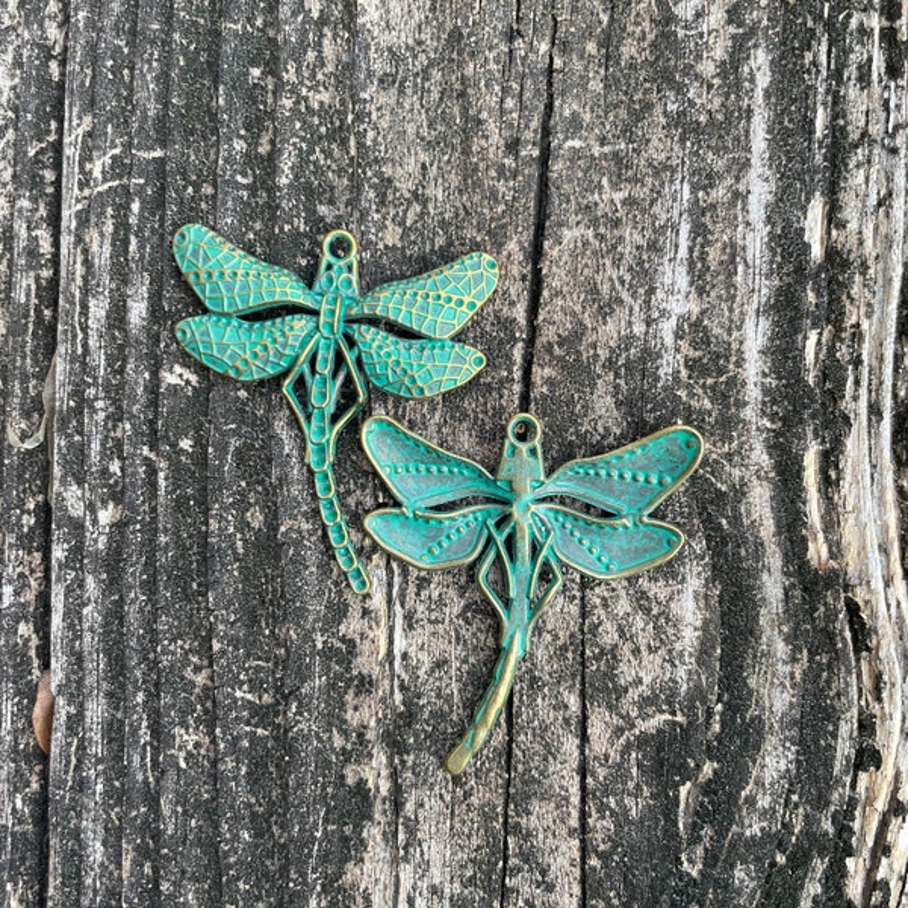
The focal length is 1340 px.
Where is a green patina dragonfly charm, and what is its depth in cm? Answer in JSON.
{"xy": [329, 339], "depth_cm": 17.7}
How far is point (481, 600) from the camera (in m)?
0.17
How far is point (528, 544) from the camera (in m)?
0.18
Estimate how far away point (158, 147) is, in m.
0.17
